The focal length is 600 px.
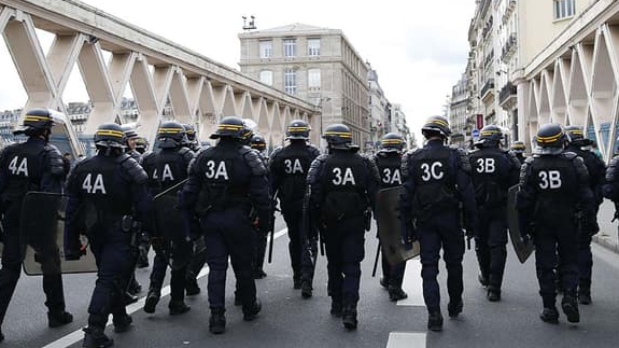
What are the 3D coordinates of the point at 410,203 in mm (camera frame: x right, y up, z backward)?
(948, -272, -5524)

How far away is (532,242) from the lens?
19.5ft

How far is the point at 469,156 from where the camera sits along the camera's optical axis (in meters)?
7.04

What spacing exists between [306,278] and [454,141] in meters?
2.51

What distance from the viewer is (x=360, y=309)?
6013 mm

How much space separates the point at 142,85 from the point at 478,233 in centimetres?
1941

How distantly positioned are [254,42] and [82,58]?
199 ft

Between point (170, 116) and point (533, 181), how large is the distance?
2577 centimetres

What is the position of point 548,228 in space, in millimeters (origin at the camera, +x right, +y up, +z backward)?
(2245, -515, -5445)

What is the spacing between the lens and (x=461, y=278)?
18.4 ft

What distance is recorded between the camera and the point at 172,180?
6.70 metres

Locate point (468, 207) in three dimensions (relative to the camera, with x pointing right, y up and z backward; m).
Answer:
(1.49, -0.31, -5.48)

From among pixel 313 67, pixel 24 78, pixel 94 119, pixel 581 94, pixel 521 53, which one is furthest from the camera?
pixel 313 67

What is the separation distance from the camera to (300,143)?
7188 millimetres

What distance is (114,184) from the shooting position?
5.14m

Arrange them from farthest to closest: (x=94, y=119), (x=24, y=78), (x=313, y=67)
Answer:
(x=313, y=67) > (x=94, y=119) > (x=24, y=78)

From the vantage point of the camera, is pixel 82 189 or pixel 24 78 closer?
pixel 82 189

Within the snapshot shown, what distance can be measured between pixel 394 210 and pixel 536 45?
34.0 meters

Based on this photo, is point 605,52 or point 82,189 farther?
point 605,52

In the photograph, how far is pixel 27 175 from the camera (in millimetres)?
5535

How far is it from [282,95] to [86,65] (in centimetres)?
2613

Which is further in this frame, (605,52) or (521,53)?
(521,53)

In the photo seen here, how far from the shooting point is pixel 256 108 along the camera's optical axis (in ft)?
135
